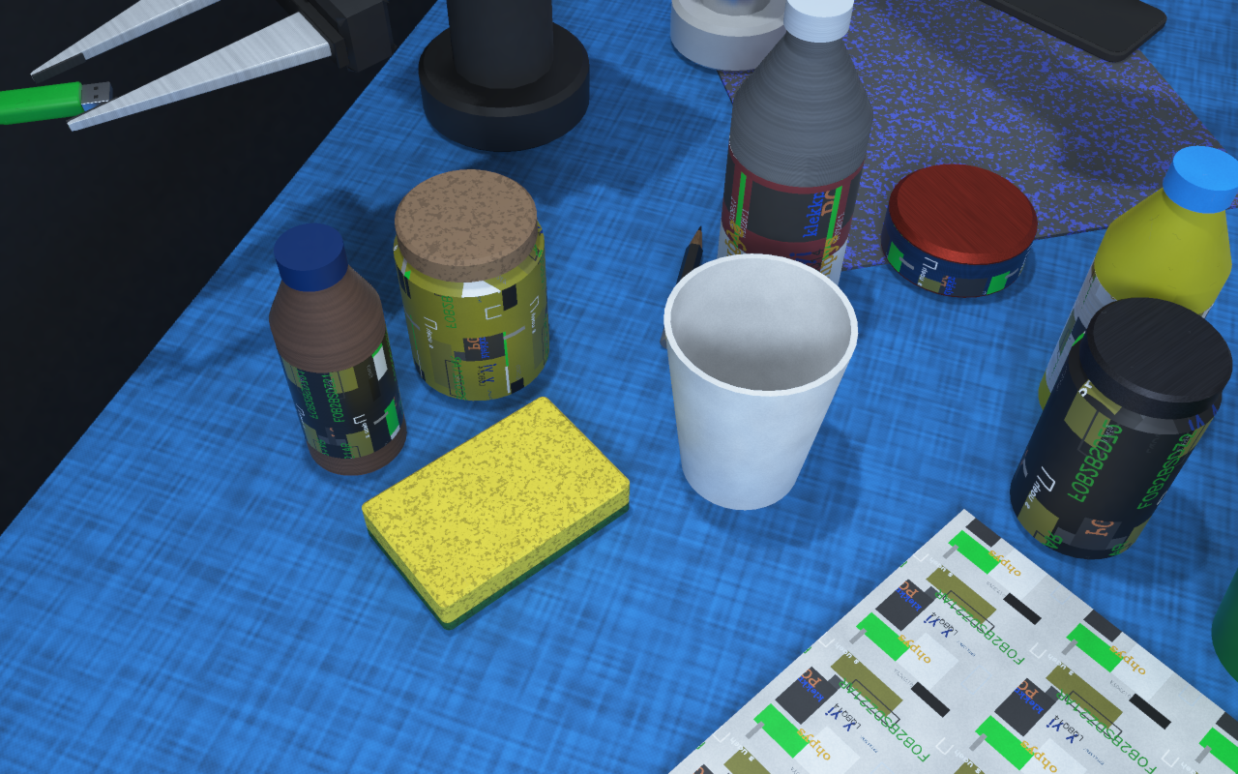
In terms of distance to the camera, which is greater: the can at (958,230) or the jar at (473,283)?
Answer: The can.
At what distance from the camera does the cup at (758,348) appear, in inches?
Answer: About 23.8 inches.
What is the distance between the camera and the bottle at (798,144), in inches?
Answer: About 22.1 inches.
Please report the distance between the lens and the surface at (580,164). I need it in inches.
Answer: About 30.4 inches.
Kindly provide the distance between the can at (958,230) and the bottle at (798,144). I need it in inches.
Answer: About 6.4 inches.
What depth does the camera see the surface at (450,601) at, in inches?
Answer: About 21.3 inches.
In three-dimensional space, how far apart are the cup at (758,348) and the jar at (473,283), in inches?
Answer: About 5.7 inches.
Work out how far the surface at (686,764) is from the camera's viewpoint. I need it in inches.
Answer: About 20.0 inches.
